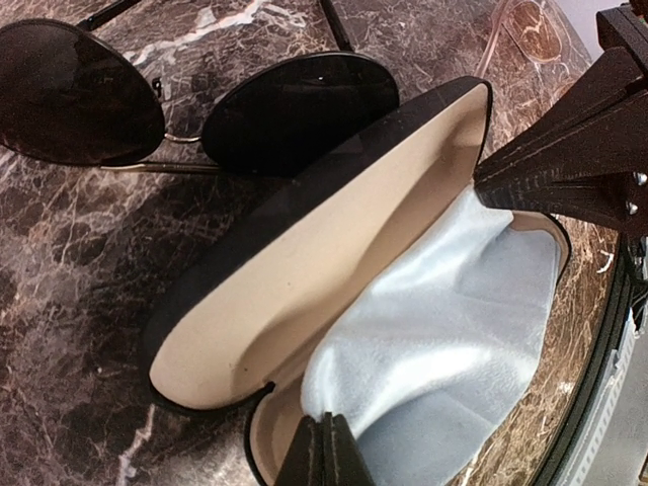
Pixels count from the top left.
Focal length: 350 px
Input: Any idea how far the surface at (442, 67) is from the surface at (220, 322)? Report lengths in cm. Round it.
Output: 18
Input: distance from camera to the surface at (120, 46)? Report lengths in cm. Round it.
Output: 11
Input: What's the depth to the surface at (288, 426)? Report lengths in cm. Round it.
Output: 10
Input: Give me the depth of the surface at (597, 94). Report lengths in cm. Round it.
Output: 8
Input: Distance from the surface at (597, 94) to the surface at (120, 46)? Report lengths in cm. Round it.
Output: 17
Input: Depth reading at the surface at (311, 278)? Report lengths in cm. Round it.
Output: 10
Input: How far is the surface at (197, 156) to the surface at (311, 278)? Report lengths in cm. Round it.
Output: 6
Input: Could you estimate how far the surface at (442, 67) is from the camera? Report lengths in cm. Round it.
Output: 17
